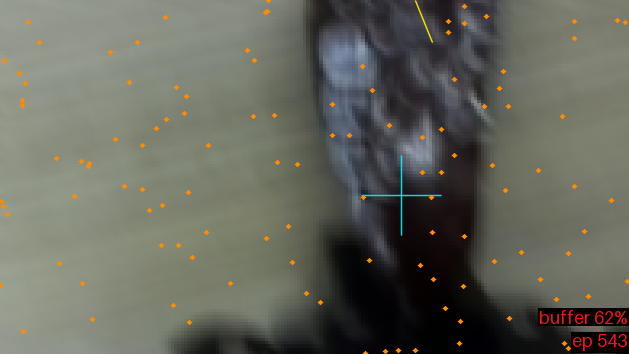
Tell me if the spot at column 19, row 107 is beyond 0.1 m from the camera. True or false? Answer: True.
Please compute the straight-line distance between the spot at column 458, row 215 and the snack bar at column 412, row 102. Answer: 0.021 m.
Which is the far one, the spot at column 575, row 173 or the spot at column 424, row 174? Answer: The spot at column 575, row 173.
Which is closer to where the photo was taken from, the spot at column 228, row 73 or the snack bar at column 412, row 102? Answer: The snack bar at column 412, row 102.
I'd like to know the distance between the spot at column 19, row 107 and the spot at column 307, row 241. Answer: 0.065 m.
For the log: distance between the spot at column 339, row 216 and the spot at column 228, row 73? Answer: 0.038 m.
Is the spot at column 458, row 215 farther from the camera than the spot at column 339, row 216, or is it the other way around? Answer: The spot at column 339, row 216.
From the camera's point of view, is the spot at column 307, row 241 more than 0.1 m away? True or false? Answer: True.
